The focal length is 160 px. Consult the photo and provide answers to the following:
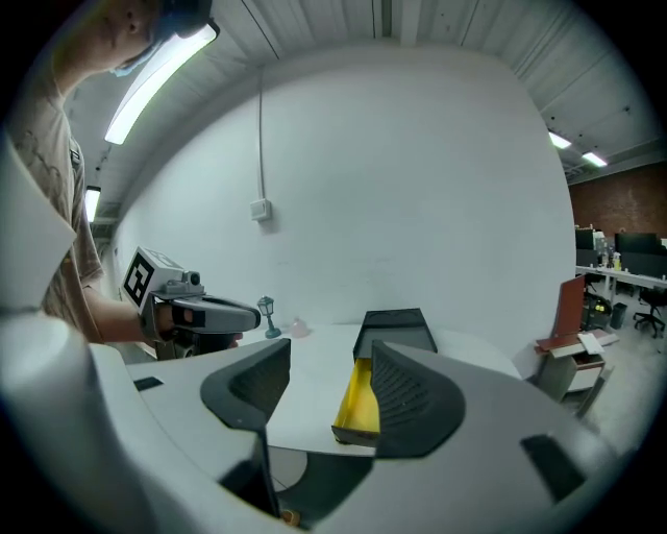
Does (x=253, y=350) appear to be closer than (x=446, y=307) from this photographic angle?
Yes

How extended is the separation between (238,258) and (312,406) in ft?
2.50

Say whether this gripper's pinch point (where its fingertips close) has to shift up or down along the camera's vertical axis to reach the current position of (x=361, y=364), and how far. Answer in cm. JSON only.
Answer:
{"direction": "down", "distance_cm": 21.2}

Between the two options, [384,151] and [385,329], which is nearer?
[385,329]

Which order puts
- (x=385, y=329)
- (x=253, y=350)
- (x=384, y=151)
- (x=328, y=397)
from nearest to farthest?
(x=253, y=350)
(x=328, y=397)
(x=385, y=329)
(x=384, y=151)

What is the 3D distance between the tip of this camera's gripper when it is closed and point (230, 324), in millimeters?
124

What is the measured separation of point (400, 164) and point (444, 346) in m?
0.71

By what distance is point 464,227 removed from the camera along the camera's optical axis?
1.833ft

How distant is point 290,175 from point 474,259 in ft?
3.04

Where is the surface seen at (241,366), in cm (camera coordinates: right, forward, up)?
(-4.1, 5.5, -4.4)

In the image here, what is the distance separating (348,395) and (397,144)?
902mm

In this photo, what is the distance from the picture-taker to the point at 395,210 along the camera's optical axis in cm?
60.8

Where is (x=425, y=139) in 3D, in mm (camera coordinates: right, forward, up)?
(411, 545, 574)

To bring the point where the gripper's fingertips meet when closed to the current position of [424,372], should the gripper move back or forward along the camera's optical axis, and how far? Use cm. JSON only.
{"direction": "back", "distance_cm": 4.6}

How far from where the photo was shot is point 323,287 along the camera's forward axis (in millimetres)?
693

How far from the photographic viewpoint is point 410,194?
59.0 centimetres

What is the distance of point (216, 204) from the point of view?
2.526ft

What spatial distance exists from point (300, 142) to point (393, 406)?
3.022 feet

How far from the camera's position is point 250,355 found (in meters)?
0.07

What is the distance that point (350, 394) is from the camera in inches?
11.07

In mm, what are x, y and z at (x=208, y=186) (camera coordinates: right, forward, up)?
(-803, 774, 499)

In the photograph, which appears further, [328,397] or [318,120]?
[318,120]

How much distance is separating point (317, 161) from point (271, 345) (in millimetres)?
768

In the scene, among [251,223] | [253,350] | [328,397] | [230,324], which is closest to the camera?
[253,350]

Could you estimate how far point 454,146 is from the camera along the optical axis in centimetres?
52.1

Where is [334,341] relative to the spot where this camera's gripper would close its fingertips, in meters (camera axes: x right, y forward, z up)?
(0.000, 0.446, -0.234)

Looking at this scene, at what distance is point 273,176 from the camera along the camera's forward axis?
689 millimetres
